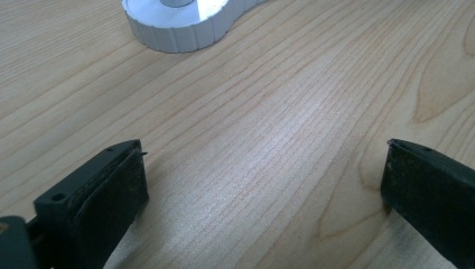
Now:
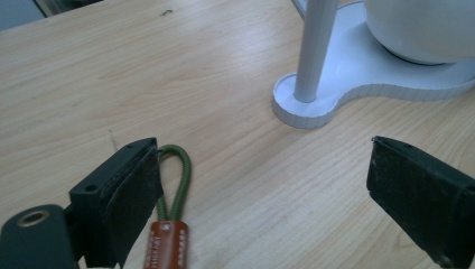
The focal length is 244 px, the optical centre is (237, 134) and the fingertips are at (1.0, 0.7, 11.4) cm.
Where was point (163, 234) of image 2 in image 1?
out of view
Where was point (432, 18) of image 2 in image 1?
out of view
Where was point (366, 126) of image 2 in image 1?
[282, 39]
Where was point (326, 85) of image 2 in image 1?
out of view
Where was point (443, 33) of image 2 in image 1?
out of view
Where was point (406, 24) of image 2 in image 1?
out of view
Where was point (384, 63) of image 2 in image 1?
out of view
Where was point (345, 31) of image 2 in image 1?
out of view
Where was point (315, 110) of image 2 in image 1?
[192, 17]
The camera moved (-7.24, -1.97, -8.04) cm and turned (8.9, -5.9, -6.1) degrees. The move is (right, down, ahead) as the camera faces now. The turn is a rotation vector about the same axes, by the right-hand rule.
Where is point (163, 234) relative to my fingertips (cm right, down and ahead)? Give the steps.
Match in image 1: out of view, so can't triangulate
Depth ≈ 15.7 cm
Right of the camera = (x − centre x) × depth / focal length = (163 − 237) × 15.7 / 244 = -4.8 cm
Down from the camera = (y − centre y) × depth / focal length = (234 − 134) × 15.7 / 244 = 6.4 cm
From the fingertips = (right, down, depth) − fingertips = (-4.8, 6.4, 15.7) − (1.0, 0.7, 11.4) = (-5.8, 5.7, 4.3) cm
Between the fingers? no
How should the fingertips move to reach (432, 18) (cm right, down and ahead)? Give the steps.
Match in image 1: out of view, so can't triangulate
Depth ≈ 18.6 cm
Right of the camera ≈ 15.0 cm
Down from the camera ≈ -9.0 cm
From the fingertips = (right, down, depth) − fingertips = (15.0, -9.0, 18.6) − (1.0, 0.7, 11.4) = (14.0, -9.7, 7.2) cm
Between the fingers? no
